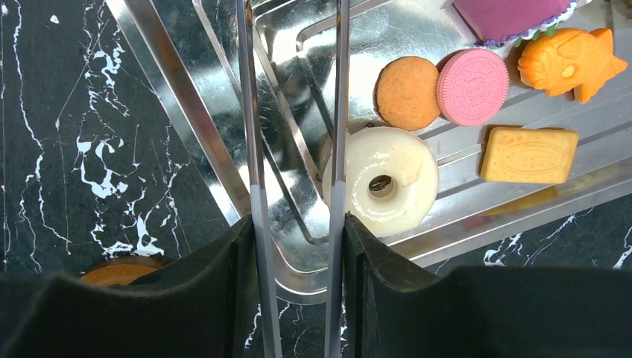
If a person described the orange pastry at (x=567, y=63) as being to the left of the white donut here, did they make an error?
Answer: yes
If the centre marker had to be moved to sit on the metal tray at (x=180, y=31), should the marker go left or right?
Answer: left
To drag the white donut away from the orange pastry, should I pull it rightward in the picture?
Answer: no
